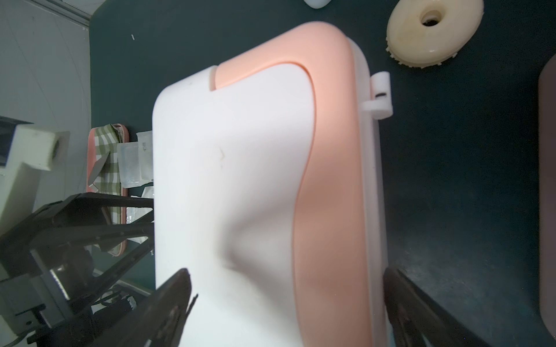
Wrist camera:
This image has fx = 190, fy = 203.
Next, the distance between point (421, 331) and point (315, 69). (Unit: meters) -> 0.101 m
In terms of depth, which comes first from the camera: point (325, 13) or point (315, 69)? -> point (315, 69)
Estimate the camera's range to point (493, 294). (Unit: meters) -> 0.168 m
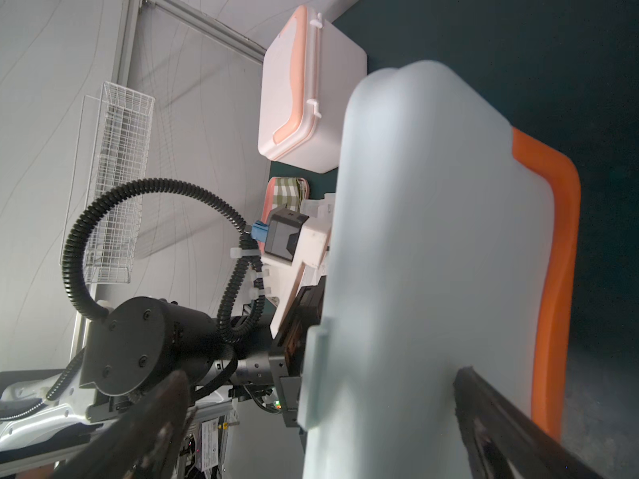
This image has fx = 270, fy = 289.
Next, the distance between point (271, 112) and point (16, 337). (Unit: meters) -> 0.667 m
In terms of depth, which comes first from the camera: point (286, 117) or point (103, 440)? -> point (103, 440)
Estimate the camera's range to point (271, 112). (Unit: meters) -> 0.466 m
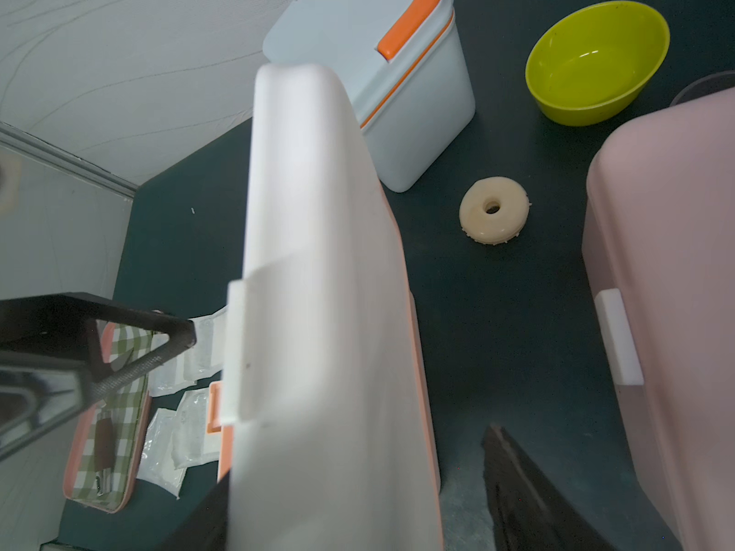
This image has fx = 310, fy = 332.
Next, the distance between point (196, 452) and point (646, 470). (Unit: meters) -> 0.518 m
In terms of depth, which comes first from the camera: point (59, 309) or point (135, 241)? -> point (59, 309)
Estimate the camera's range to point (115, 505). (Unit: meters) -> 0.506 m
